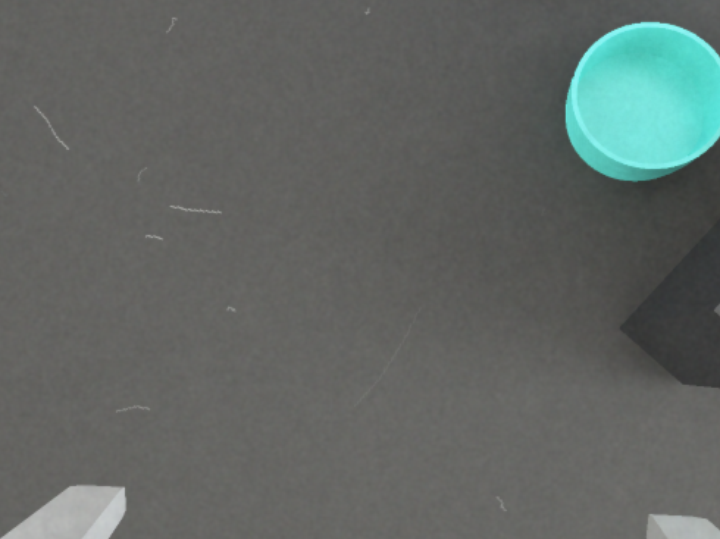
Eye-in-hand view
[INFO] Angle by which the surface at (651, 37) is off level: 88 degrees
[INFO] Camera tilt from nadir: 10 degrees
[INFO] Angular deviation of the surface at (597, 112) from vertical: 90 degrees
